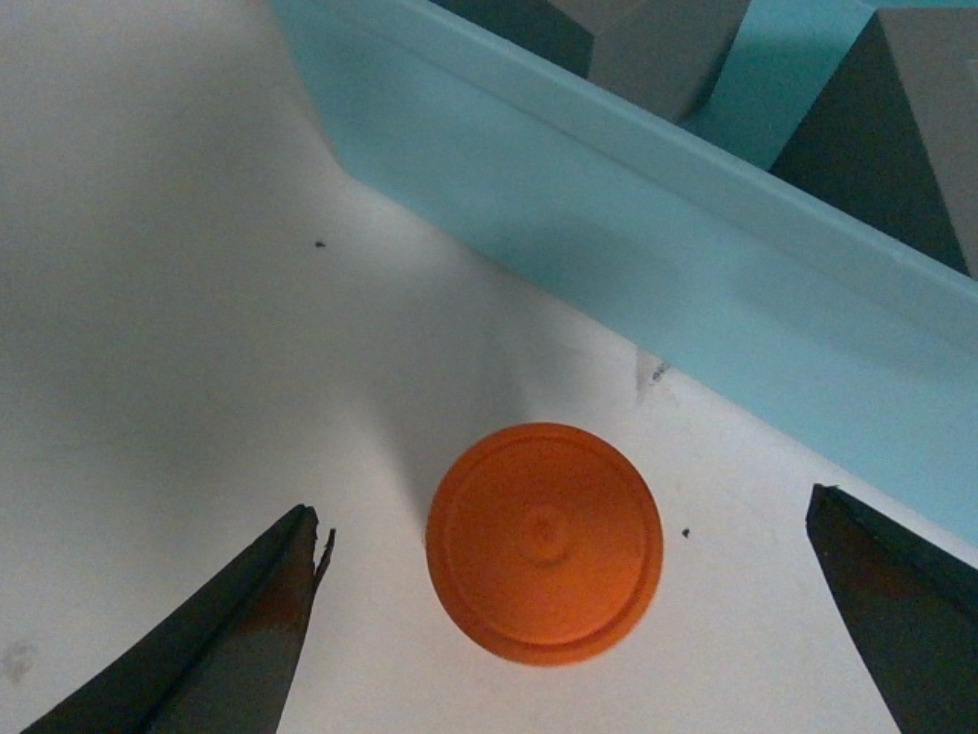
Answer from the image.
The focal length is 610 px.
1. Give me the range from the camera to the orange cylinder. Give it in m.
0.116 m
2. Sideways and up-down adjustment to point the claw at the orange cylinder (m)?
0.003 m right, 0.016 m down
